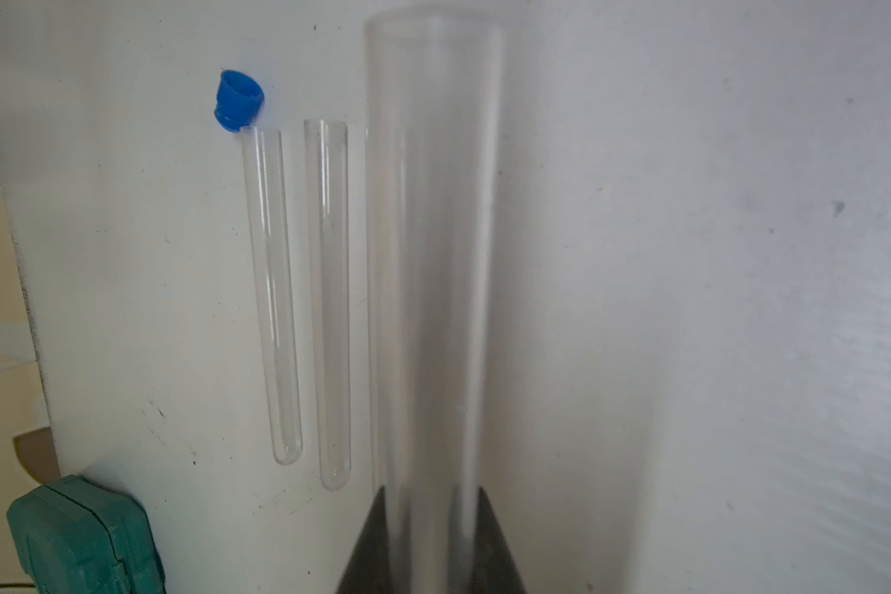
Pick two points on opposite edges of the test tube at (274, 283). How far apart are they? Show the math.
Physical span: about 15.5 cm
Edges: (259, 128), (292, 462)
Span in pixels = sqrt((292 - 259)^2 + (462 - 128)^2) = 336 px
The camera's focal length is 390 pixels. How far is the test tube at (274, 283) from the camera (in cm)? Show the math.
Distance = focal length * physical span / span in pixels = 390 * 15.5 / 336 = 18.0 cm
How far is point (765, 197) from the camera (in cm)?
8.9
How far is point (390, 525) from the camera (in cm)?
7.6
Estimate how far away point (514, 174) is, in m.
0.118
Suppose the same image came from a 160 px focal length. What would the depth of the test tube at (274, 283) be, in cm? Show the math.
Distance = focal length * physical span / span in pixels = 160 * 15.5 / 336 = 7.4 cm
